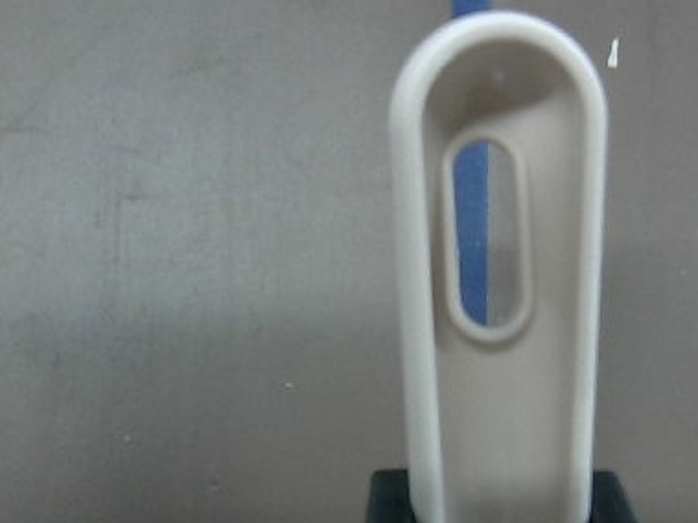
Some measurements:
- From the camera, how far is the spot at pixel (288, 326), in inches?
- 8.8 in
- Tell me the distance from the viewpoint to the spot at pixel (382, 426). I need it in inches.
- 8.7 in
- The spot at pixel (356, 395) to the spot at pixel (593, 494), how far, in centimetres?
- 9.0 cm
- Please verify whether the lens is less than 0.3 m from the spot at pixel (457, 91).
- yes
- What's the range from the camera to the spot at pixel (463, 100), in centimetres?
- 13.5 cm
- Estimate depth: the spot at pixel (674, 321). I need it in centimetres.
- 22.0 cm
